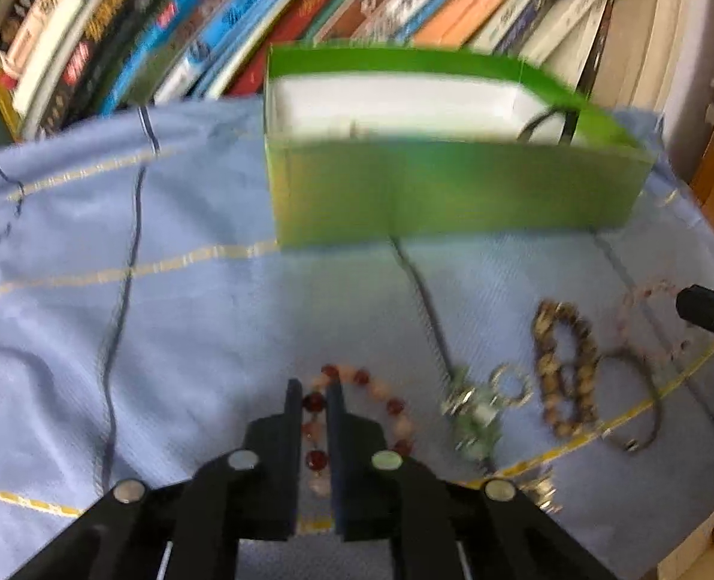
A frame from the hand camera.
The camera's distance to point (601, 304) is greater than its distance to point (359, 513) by 13.7 cm.
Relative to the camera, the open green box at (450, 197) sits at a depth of 20.1 cm.
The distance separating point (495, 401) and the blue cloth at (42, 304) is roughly 27.5 cm.
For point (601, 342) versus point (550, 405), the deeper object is point (601, 342).
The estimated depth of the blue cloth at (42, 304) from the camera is 17.6 cm.
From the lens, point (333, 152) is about 16.6 cm away.
